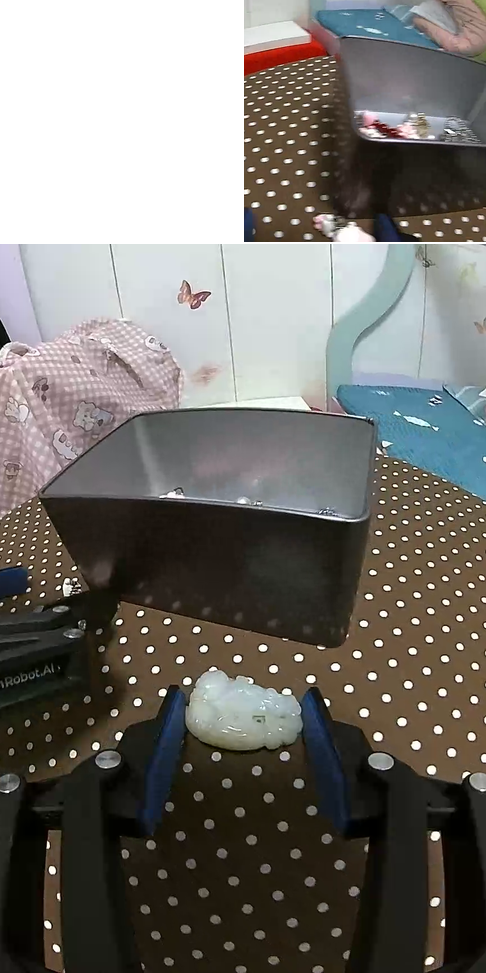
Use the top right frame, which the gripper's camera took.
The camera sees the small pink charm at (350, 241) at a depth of 10.3 centimeters.
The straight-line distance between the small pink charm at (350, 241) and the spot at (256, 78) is 17.9 centimeters.
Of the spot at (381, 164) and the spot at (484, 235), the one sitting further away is the spot at (484, 235).
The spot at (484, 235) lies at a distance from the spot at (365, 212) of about 9.4 centimeters.
